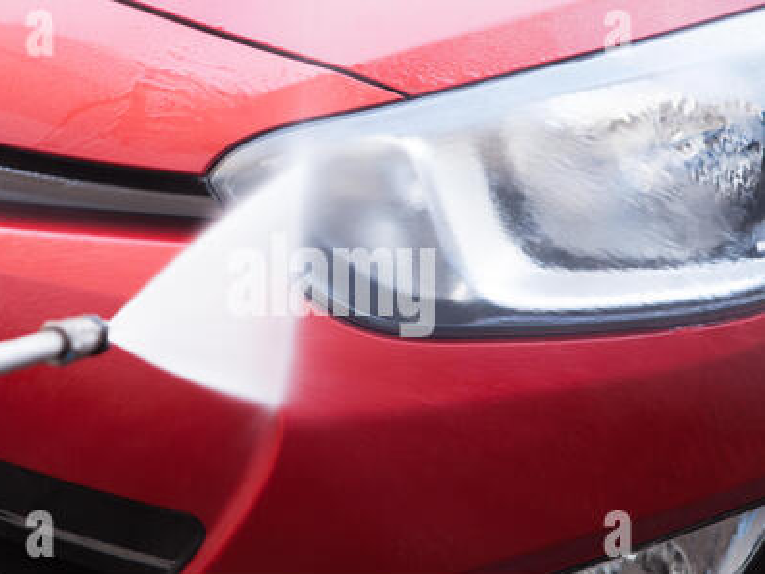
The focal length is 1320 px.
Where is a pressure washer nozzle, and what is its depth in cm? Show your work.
Location: (79, 338)
Opposite edges: (43, 330), (106, 332)
Size in the image = sqrt((106 - 43)**2 + (332 - 330)**2) = 63 px
True size ~ 4.2 cm
Depth = focal length * true size / size in the image = 1320 * 4.2 / 63 = 88.0 cm
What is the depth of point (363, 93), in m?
0.977
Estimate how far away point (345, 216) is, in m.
0.958
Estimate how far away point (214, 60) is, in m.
0.990
